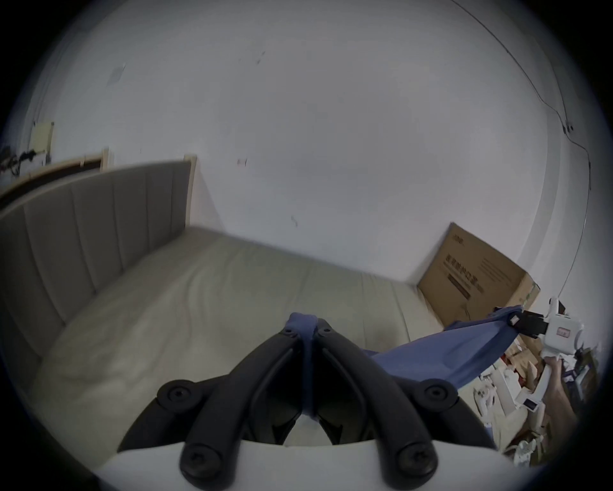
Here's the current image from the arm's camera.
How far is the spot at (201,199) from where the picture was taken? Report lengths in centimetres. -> 84.1cm.
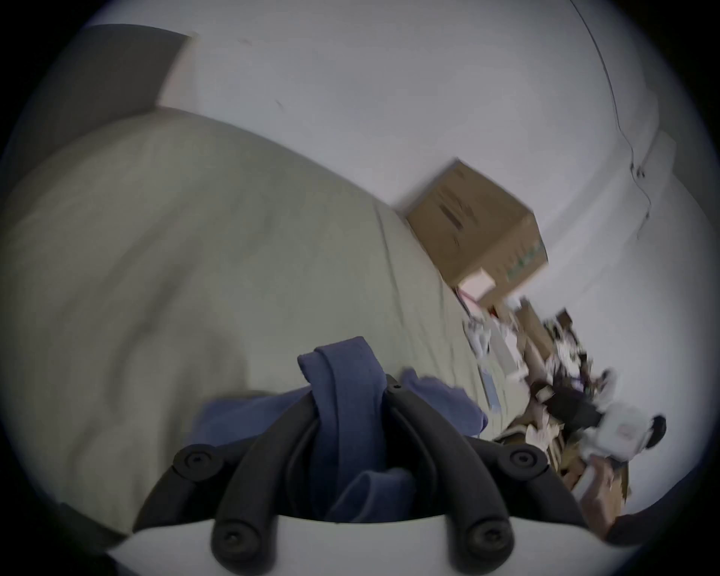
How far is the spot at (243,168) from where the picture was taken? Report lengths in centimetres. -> 45.4cm.
